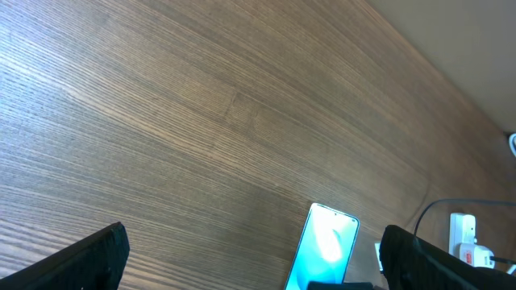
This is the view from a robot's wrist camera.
The gripper tips — how far from the phone? Give it in centimetres. Reply in plain English.
The gap is 32.7 centimeters.

